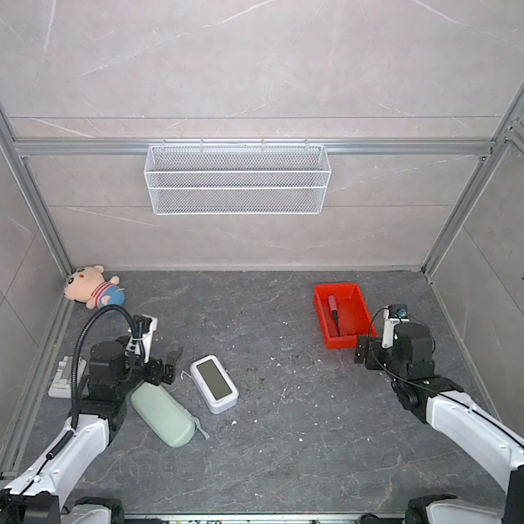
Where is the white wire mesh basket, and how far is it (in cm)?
(177, 185), 90.2 cm
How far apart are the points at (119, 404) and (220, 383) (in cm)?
31.4
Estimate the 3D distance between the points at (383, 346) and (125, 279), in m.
0.81
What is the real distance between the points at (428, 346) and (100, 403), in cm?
57.6
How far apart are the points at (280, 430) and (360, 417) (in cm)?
20.1
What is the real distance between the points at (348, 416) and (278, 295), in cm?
41.1
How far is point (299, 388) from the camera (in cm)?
96.9
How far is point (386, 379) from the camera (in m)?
0.99
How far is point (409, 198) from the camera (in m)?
1.08
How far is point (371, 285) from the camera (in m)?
1.20
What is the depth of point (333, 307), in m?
1.11
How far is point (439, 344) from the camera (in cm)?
105.4
